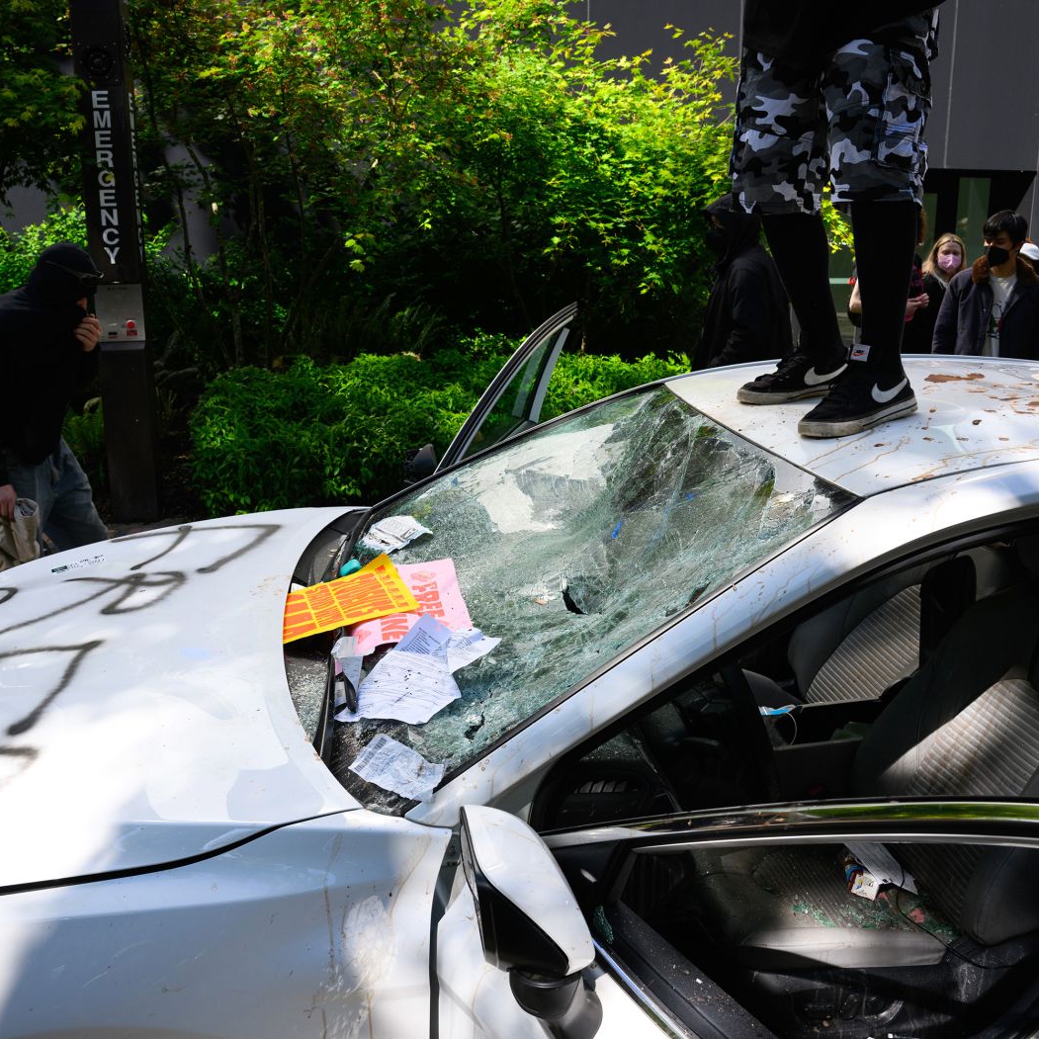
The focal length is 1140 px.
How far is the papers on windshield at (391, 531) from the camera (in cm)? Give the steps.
Edge pixels: (359, 542), (431, 533)
Real span ≈ 17.5 cm
Span in the image = √((431 - 359)² + (542 - 533)²) = 73 px
Distance from the camera = focal length · real span / span in the image = 1140 · 17.5 / 73 = 273.3 cm
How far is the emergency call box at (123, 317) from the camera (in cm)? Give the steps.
Edge pixels: (120, 283), (120, 344)
Real span ≈ 34.0 cm
Span in the image = 344 - 283 = 61 px
Distance from the camera = focal length · real span / span in the image = 1140 · 34.0 / 61 = 635.4 cm
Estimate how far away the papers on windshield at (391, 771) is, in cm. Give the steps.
Edge pixels: (362, 747), (436, 787)
Real span ≈ 13.7 cm
Span in the image = √((436 - 362)² + (787 - 747)²) = 84 px
Distance from the camera = focal length · real span / span in the image = 1140 · 13.7 / 84 = 185.9 cm
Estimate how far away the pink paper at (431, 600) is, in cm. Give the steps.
Edge pixels: (352, 633), (465, 603)
Real span ≈ 23.8 cm
Span in the image = √((465 - 352)² + (633 - 603)²) = 117 px
Distance from the camera = focal length · real span / span in the image = 1140 · 23.8 / 117 = 231.9 cm
